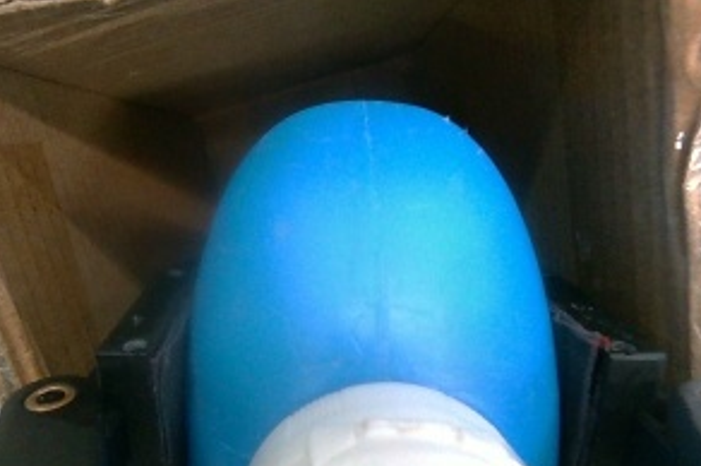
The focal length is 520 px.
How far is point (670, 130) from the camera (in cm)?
6.6
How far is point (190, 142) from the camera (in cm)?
19.7
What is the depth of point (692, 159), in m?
0.065
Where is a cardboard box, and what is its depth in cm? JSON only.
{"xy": [85, 92], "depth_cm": 11.5}
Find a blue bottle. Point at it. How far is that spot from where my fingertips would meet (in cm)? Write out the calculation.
Where the fingertips would meet: at (350, 293), depth ~ 11.2 cm
Blue bottle: at (370, 284), depth ~ 7.1 cm
Ahead = object depth - fingertip depth = 7.1 - 11.2 = -4.1 cm
Right of the fingertips ~ -0.1 cm
Down from the fingertips ~ -0.4 cm
Straight-line distance = sqrt(ahead**2 + right**2 + down**2) = sqrt((-4.1)**2 + (-0.1)**2 + (-0.4)**2) = 4.1 cm
